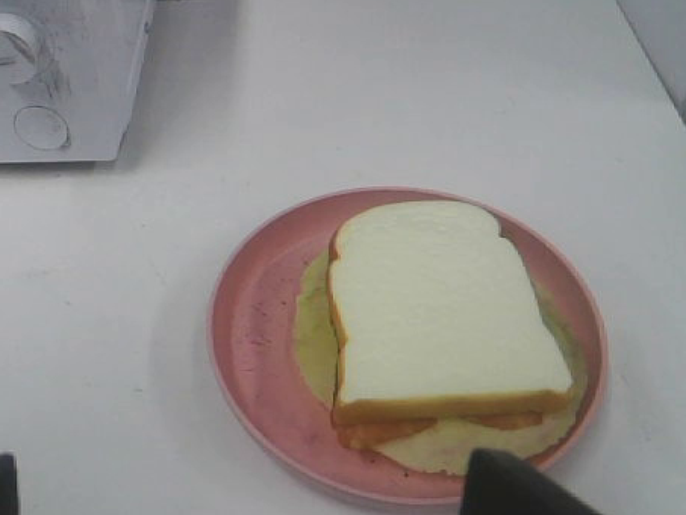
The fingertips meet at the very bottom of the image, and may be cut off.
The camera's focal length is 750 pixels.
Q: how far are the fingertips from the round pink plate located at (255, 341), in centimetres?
30.9 centimetres
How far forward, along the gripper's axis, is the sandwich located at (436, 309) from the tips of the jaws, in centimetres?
25.0 centimetres
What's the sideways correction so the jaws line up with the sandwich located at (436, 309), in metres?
0.104 metres to the right
